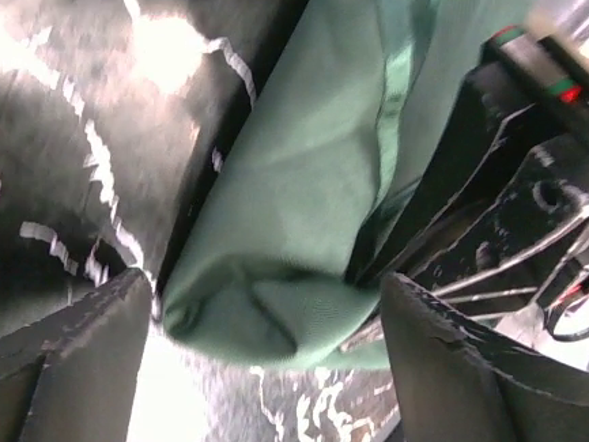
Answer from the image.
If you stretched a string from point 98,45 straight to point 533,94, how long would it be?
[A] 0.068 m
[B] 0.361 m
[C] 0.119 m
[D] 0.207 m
[C]
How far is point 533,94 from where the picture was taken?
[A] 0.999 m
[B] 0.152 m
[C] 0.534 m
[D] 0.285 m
[B]
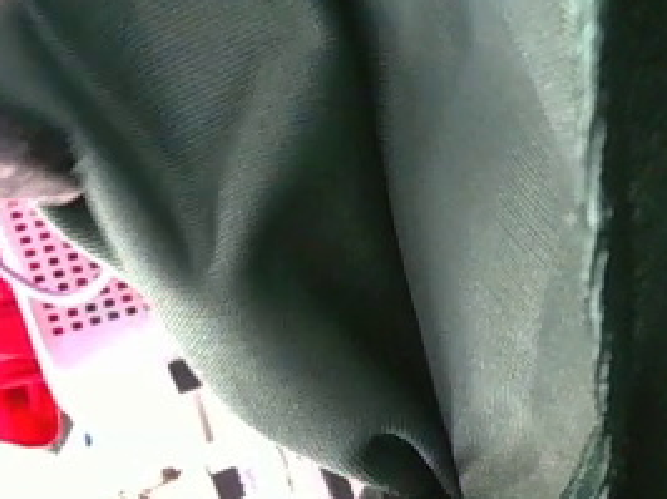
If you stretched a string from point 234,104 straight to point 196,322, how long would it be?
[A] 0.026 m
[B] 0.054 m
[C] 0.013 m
[A]
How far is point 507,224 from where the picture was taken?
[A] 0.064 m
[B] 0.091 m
[B]
